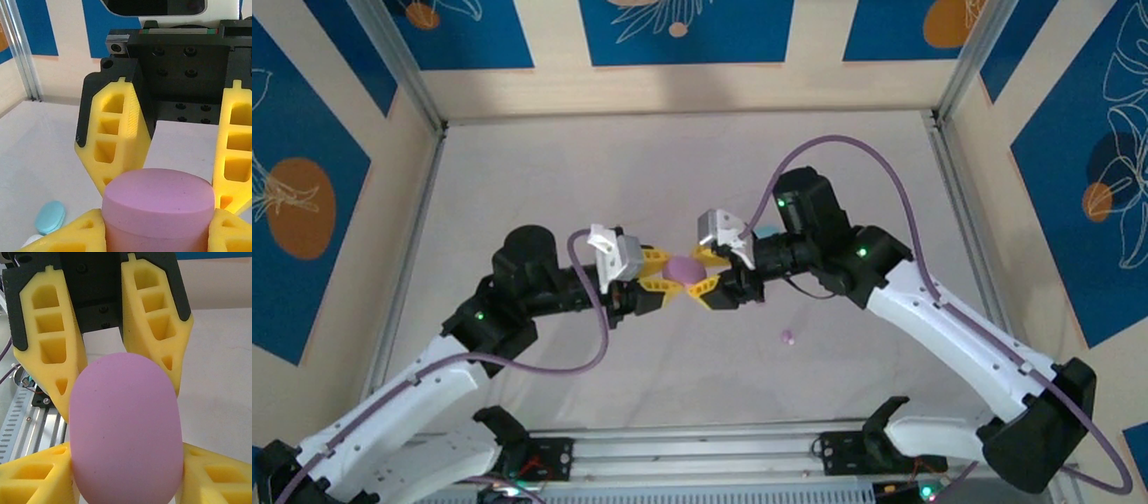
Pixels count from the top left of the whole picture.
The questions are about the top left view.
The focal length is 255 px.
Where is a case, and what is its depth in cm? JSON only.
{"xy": [159, 224], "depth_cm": 7.0}
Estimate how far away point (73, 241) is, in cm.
6.9
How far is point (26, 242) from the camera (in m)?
0.399
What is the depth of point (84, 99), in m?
0.127
